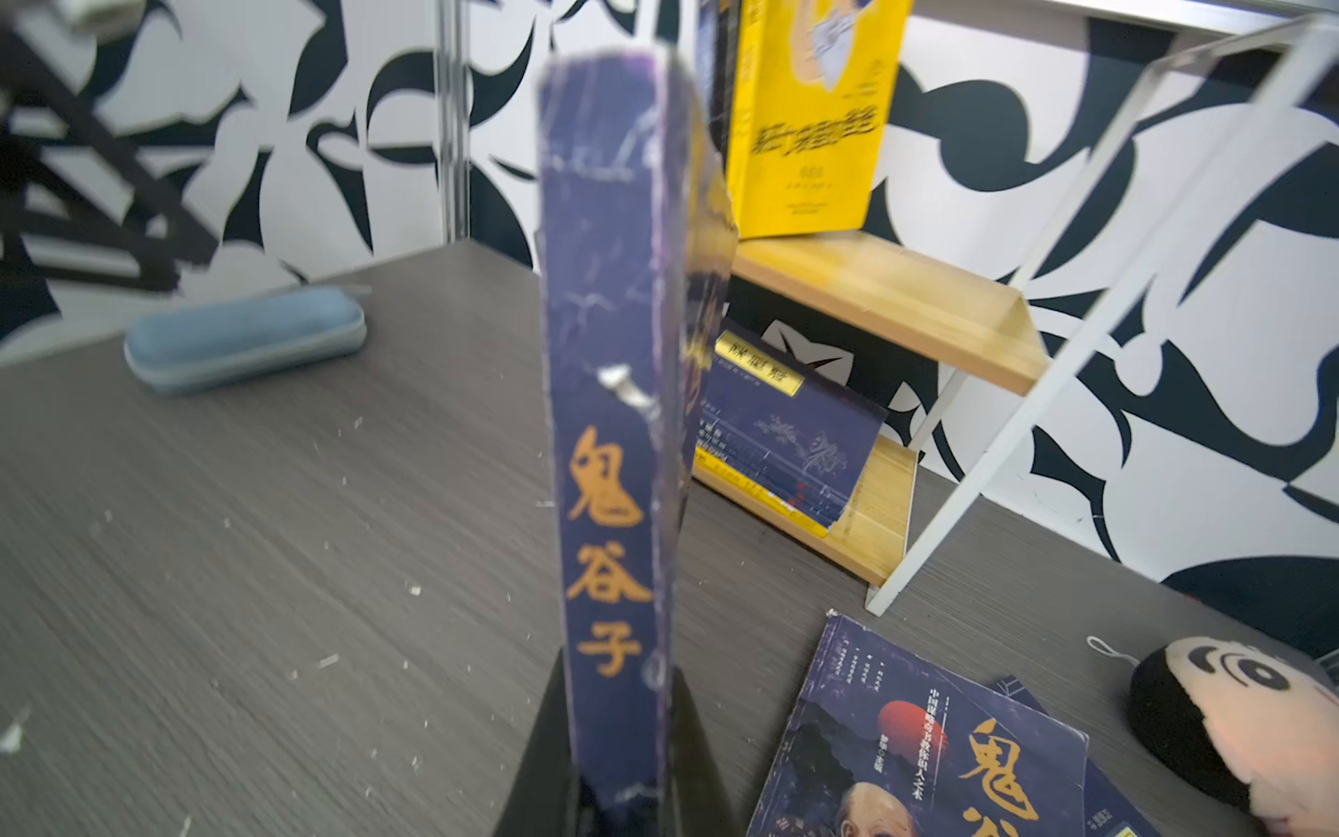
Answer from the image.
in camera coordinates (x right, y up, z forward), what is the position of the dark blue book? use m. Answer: (-0.003, 0.005, 0.046)
